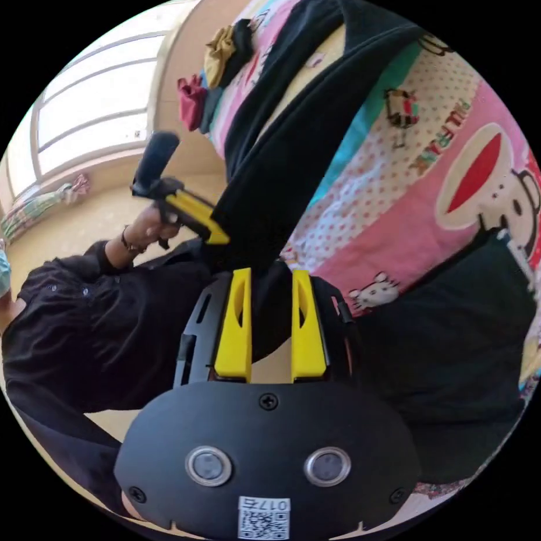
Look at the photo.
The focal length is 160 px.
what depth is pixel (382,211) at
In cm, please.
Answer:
About 18.8 cm
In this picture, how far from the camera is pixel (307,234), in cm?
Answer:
About 29.2 cm
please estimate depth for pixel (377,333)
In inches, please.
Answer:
About 7.1 in
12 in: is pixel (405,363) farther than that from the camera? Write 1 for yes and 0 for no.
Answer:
0
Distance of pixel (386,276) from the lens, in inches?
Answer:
About 7.8 in
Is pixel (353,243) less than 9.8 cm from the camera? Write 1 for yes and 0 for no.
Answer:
0
